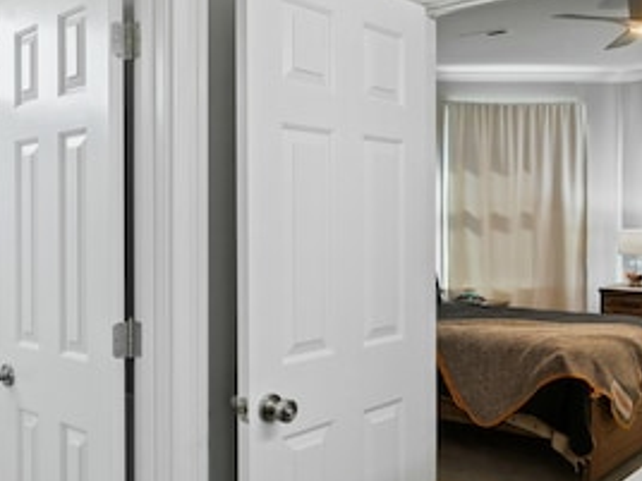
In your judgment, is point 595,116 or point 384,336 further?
point 595,116

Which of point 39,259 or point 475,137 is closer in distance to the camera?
point 39,259

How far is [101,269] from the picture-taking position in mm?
1923

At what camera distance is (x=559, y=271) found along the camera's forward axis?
7.49 m

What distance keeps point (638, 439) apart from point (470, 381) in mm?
1006

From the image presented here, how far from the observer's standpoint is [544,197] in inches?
298

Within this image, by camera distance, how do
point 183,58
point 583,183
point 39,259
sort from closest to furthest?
point 183,58 → point 39,259 → point 583,183

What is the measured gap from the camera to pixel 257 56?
182 cm

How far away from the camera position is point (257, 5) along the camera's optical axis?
1.83 meters

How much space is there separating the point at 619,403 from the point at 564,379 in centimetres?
30

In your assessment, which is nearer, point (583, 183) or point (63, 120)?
point (63, 120)

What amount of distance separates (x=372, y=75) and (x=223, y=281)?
67cm

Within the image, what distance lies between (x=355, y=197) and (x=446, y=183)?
5.69 meters

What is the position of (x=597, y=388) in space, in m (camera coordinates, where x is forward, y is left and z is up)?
(3.89, -1.36, -0.73)

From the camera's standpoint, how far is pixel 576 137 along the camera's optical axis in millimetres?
7594

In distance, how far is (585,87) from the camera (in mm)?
7658

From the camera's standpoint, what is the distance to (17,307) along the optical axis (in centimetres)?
228

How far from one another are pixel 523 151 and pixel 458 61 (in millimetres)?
1067

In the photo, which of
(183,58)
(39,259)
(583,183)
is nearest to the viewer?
(183,58)

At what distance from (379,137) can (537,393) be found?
257 centimetres

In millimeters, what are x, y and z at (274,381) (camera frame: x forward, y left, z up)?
(1824, 105, -323)

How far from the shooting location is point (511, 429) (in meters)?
4.58

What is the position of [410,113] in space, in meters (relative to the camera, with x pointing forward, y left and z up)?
(2.31, -0.25, 0.35)
